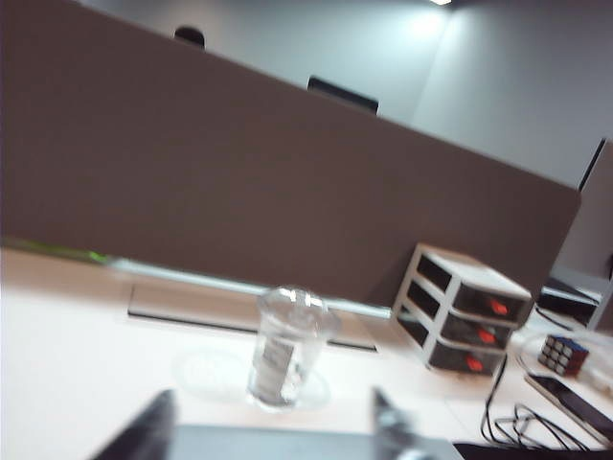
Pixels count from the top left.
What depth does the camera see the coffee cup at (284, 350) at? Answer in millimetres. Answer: That's 443 millimetres.
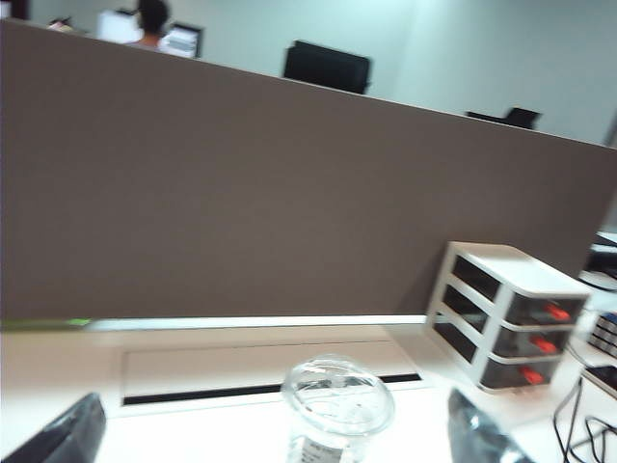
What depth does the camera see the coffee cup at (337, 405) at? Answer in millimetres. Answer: That's 354 millimetres.
